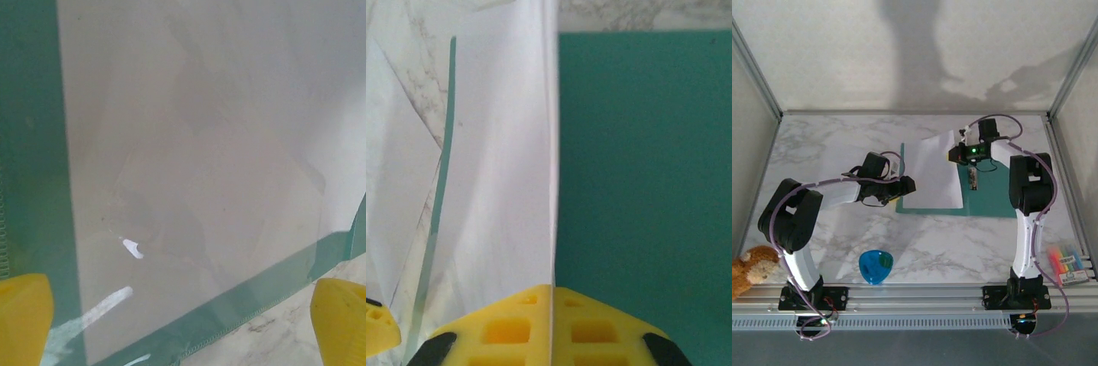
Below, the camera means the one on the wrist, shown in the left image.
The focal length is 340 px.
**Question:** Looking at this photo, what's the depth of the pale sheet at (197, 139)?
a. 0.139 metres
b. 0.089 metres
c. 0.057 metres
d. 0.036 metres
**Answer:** a

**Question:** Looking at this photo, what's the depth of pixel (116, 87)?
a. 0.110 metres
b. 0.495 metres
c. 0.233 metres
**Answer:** a

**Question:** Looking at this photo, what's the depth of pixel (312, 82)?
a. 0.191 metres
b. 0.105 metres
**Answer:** a

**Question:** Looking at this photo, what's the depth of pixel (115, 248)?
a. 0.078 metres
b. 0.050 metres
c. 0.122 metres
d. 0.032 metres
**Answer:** c

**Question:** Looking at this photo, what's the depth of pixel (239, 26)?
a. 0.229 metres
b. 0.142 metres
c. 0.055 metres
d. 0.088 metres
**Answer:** b

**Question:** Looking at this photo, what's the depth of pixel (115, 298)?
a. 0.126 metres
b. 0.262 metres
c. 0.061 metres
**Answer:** a

